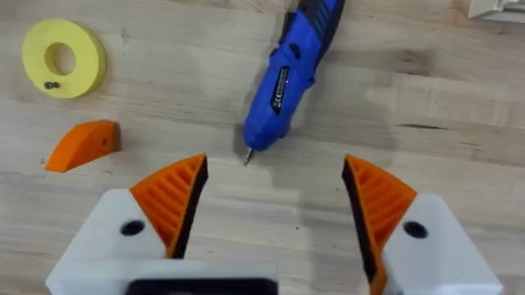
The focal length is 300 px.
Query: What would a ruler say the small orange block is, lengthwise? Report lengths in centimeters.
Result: 8.9 centimeters.
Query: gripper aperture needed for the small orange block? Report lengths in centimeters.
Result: 4.1 centimeters.
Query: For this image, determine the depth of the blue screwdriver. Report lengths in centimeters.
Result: 31.2 centimeters.
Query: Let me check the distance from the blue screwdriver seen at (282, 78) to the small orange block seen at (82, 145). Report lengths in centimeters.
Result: 21.9 centimeters.
